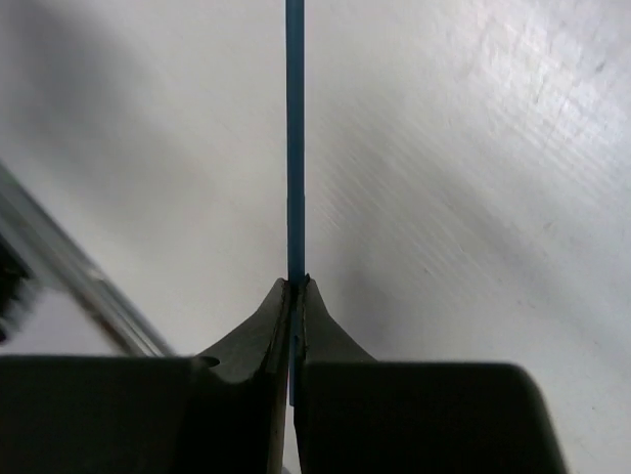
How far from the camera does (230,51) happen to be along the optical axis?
8.77 inches

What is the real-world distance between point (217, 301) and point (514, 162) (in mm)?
193

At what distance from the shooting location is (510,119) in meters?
0.183

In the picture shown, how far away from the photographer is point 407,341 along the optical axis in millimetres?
225

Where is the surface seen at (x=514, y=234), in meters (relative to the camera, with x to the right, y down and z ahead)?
(0.097, -0.001, 0.193)

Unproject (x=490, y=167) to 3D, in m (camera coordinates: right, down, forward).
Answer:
(0.083, -0.033, 0.191)

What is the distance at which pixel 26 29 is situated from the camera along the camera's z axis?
270 mm

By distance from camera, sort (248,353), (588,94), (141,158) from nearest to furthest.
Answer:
(248,353) < (588,94) < (141,158)

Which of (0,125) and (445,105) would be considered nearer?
(445,105)

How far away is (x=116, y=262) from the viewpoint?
0.292 m

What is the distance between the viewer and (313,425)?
0.101 feet

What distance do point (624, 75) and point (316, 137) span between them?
0.452 ft

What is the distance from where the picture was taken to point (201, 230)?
25.7 centimetres

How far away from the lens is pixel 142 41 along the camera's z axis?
241mm

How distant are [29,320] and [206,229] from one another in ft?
0.707

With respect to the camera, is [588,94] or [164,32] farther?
[164,32]

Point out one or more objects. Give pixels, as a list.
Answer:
- thin dark blue chopstick [295,135]
